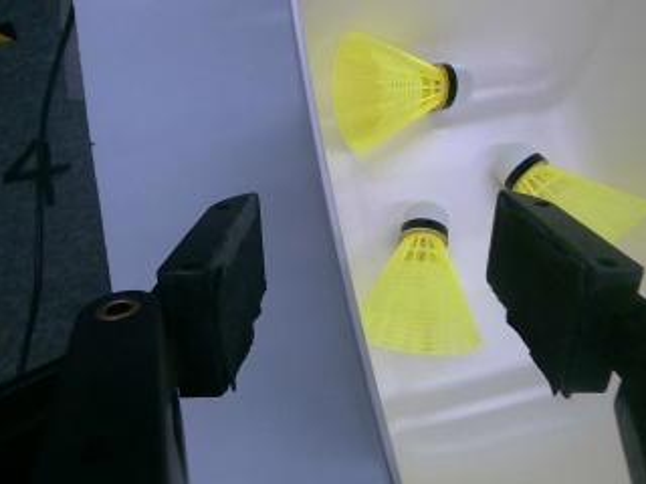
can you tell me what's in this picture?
a black robot gripper is held over a white container with three yellow shuttlecocks in it, next to a plain pale surface and a bit of dark floor.
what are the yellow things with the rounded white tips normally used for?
playing badminton
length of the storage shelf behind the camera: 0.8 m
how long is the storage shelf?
the storage shelf is 0.8 m long.
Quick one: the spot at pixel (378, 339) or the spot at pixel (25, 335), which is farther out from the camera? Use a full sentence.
Between the spot at pixel (378, 339) and the spot at pixel (25, 335), the one that lies farther from the camera is the spot at pixel (25, 335).
